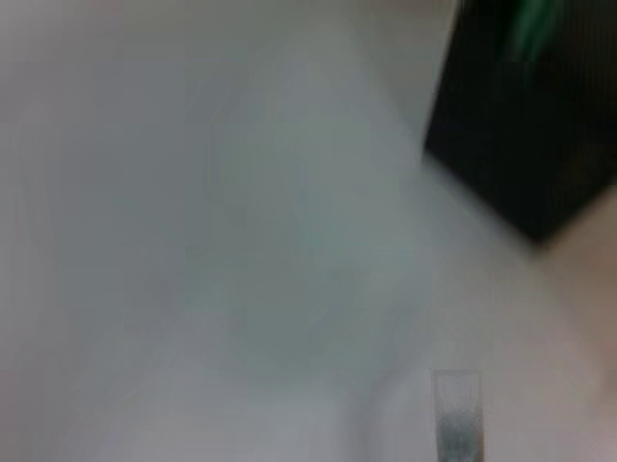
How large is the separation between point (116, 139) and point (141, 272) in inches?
3.03

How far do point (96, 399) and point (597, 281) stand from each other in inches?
9.88

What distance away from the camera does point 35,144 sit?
0.33m

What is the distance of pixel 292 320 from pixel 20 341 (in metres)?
0.14

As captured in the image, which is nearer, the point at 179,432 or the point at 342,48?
the point at 179,432

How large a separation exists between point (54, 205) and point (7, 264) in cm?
3.9

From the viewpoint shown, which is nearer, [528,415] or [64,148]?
[528,415]

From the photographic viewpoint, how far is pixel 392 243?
0.977 ft

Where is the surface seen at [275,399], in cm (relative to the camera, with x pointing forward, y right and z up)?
(28.3, -1.9, -8.1)

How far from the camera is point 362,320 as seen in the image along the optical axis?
0.29 meters

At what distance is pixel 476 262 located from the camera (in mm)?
292

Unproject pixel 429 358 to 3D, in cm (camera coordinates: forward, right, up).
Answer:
(28.2, 5.5, -6.1)

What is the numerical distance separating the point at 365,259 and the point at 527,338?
0.282 ft

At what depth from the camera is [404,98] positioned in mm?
317

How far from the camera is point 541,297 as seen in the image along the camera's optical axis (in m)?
0.29

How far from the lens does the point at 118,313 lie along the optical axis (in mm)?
301

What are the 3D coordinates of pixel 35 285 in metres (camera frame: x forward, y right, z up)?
(0.308, -0.146, -0.028)

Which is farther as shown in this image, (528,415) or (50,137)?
(50,137)

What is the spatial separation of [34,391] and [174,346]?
73 millimetres

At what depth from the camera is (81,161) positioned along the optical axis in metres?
0.32

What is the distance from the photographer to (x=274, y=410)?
0.28 metres
